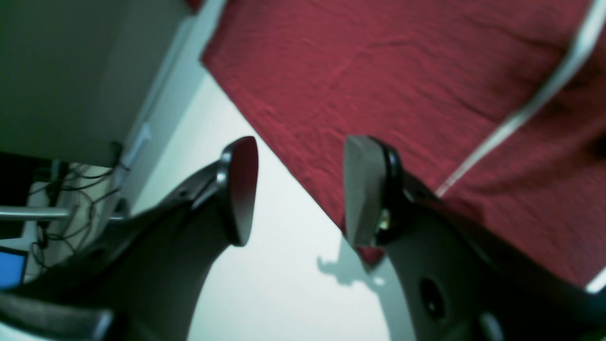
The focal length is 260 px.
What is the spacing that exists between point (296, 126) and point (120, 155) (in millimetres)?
694

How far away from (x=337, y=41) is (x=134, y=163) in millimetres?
661

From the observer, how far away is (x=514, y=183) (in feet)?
0.577

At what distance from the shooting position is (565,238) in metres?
0.156

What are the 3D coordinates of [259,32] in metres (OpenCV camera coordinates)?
(-0.076, -0.221, 0.403)

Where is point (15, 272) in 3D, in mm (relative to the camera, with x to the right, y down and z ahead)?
(-752, 256, 643)

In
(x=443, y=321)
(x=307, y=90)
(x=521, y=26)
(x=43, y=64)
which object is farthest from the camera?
(x=43, y=64)

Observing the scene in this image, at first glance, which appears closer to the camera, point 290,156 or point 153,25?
point 290,156

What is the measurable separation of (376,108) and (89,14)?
0.640 metres

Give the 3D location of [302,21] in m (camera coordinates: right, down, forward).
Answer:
(-0.007, -0.202, 0.342)

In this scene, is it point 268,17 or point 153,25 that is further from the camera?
point 153,25

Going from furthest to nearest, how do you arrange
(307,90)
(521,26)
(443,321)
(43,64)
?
(43,64) > (307,90) > (521,26) > (443,321)

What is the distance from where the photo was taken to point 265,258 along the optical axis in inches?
13.18

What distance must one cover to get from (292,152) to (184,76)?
15.57 inches

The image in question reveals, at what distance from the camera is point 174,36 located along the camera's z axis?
2.027 feet

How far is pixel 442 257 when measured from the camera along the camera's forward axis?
0.066 m

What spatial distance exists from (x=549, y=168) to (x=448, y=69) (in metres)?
0.104

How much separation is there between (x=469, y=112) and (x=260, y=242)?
27.6cm

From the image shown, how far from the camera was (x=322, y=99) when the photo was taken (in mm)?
302

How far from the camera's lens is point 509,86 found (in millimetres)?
184

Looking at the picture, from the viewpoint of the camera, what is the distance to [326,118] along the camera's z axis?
29.4cm

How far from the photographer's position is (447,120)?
20.9cm

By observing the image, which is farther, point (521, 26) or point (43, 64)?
point (43, 64)
